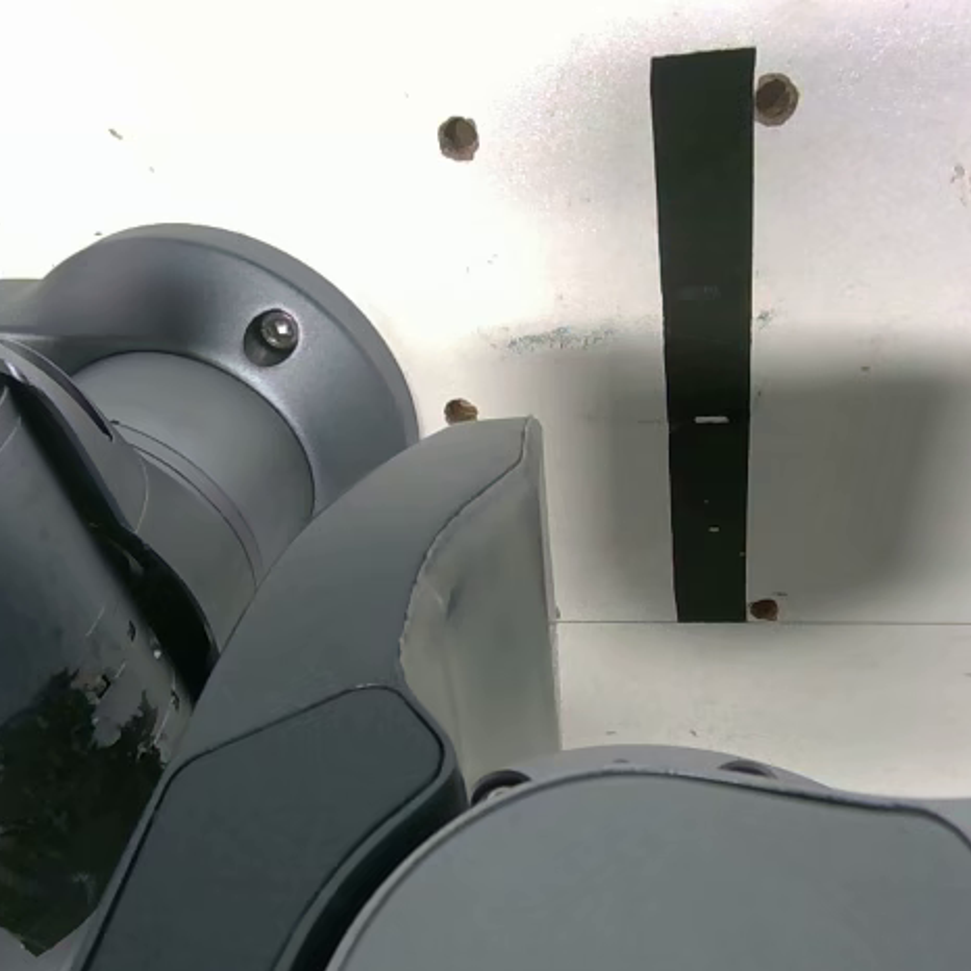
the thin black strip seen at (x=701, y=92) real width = 1.9 centimeters
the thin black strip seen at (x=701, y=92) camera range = 16.0 centimeters
